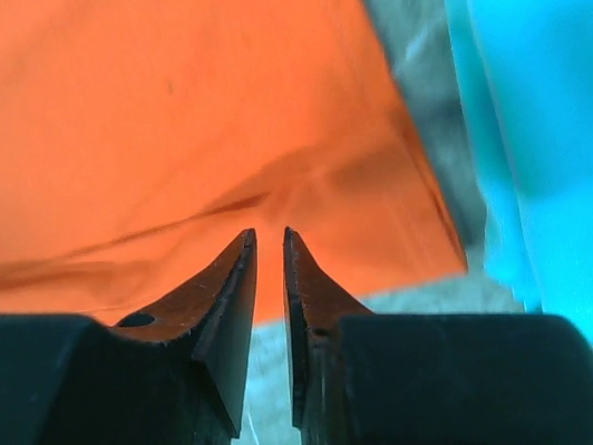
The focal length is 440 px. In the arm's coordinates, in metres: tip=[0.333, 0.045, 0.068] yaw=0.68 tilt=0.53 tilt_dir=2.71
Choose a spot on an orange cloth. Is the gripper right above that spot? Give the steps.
Orange cloth: at (145, 89)
Where the gripper would land: (304, 181)
Gap right in the picture ≈ -0.073 m
Gap up in the picture ≈ 0.038 m
Picture right, in the arm's axes = (cos(yaw), sin(yaw)) = (cos(0.68), sin(0.68)) = (0.778, 0.629)
Picture up, in the arm's axes = (-sin(yaw), cos(yaw)) = (-0.629, 0.778)
Move = gap right × picture right + gap up × picture up = -0.073 × (0.778, 0.629) + 0.038 × (-0.629, 0.778) = (-0.081, -0.016) m
Goal = tip + move = (0.333, 0.045) + (-0.081, -0.016) = (0.252, 0.029) m
Distance to move = √((-0.081)² + (-0.016)²) = 0.083 m
Lined up (within 0.02 m)? 0.083 ≥ 0.02, so no
